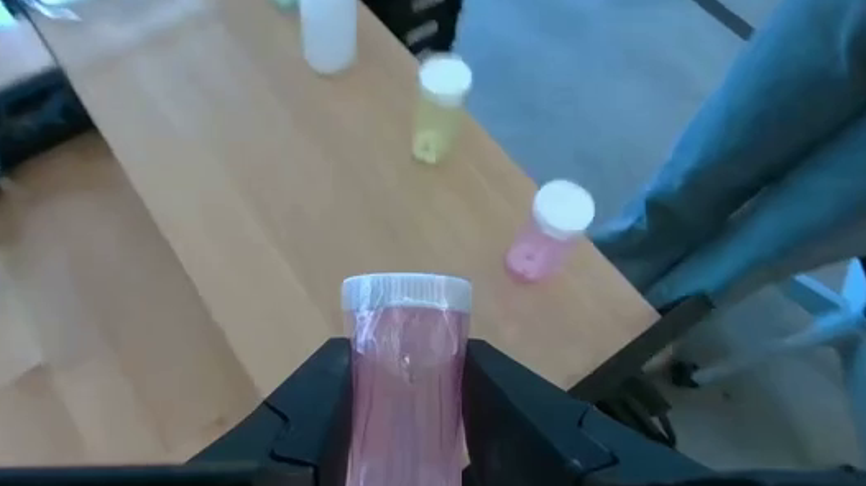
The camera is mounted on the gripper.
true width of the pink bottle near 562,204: 2.2 centimeters.
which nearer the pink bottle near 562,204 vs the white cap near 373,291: The white cap.
